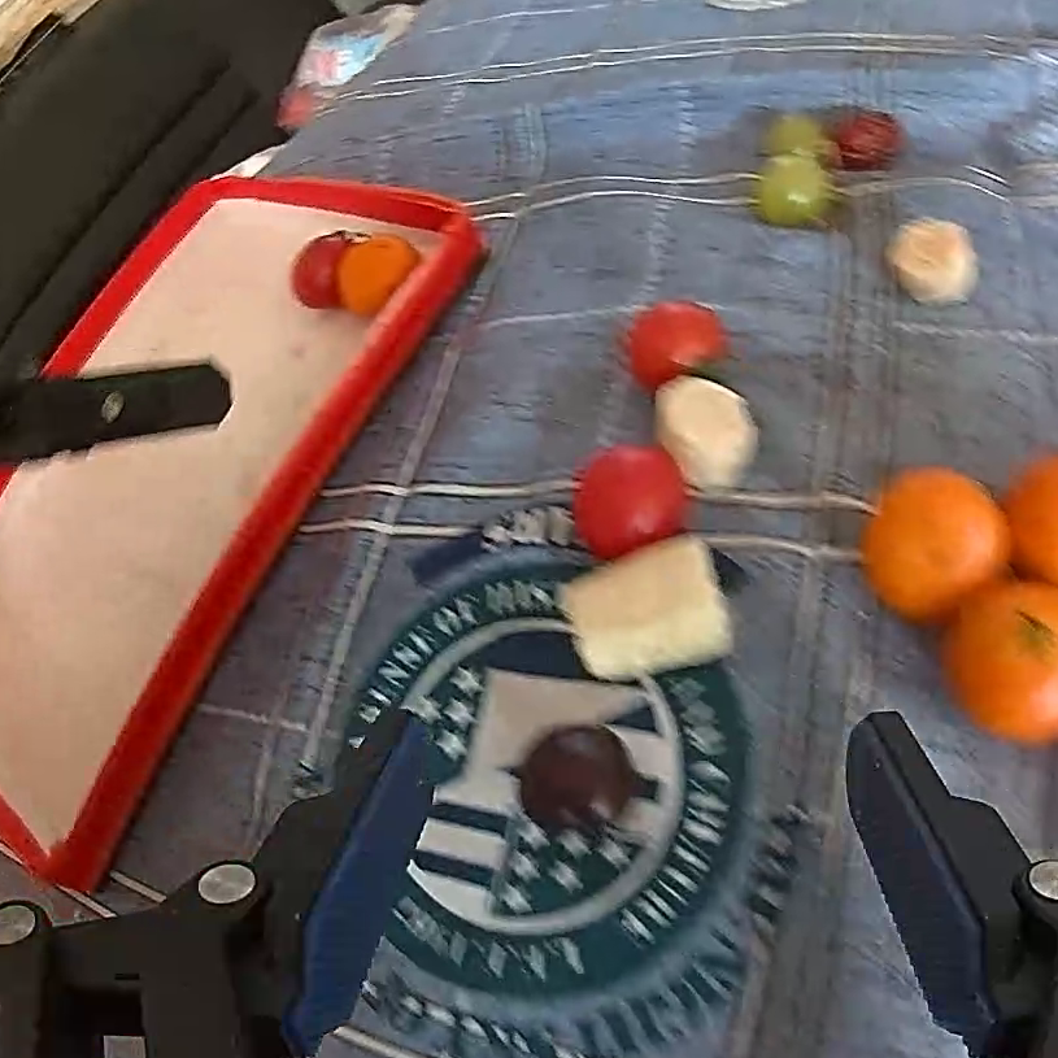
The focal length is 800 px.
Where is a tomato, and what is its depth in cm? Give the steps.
Location: (625, 505)
Opposite edges: (573, 518), (682, 477)
Size in pixels = sqrt((682 - 573)^2 + (518 - 477)^2) = 116 px
Real size: about 3.1 cm
Depth = focal length * real size / size in pixels = 800 * 3.1 / 116 = 21.4 cm
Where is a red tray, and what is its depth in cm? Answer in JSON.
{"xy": [77, 599], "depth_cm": 27.7}
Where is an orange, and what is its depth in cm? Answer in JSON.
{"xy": [935, 540], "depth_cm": 17.4}
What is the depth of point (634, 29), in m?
0.40
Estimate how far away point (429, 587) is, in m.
0.24
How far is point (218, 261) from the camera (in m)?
0.36
